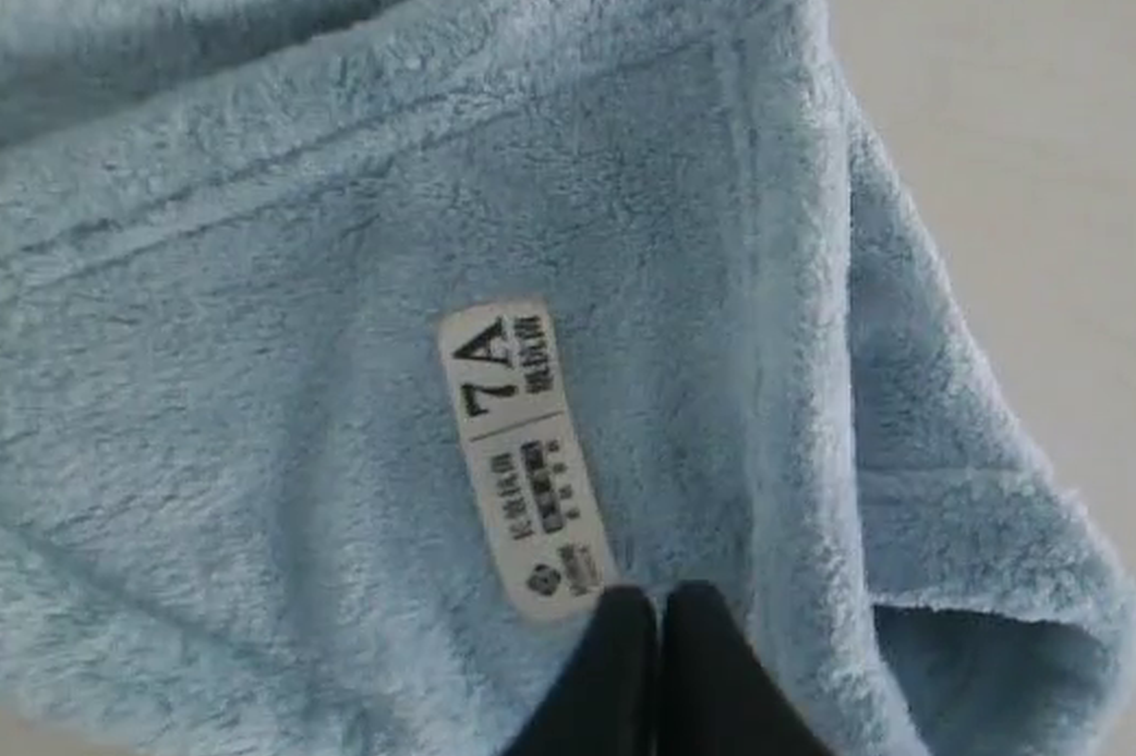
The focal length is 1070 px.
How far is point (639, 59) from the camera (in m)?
0.19
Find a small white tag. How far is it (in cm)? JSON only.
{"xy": [539, 515], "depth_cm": 19.7}
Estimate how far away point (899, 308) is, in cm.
19.0
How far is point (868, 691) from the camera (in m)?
0.17
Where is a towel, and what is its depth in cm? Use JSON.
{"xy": [288, 129], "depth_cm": 18.3}
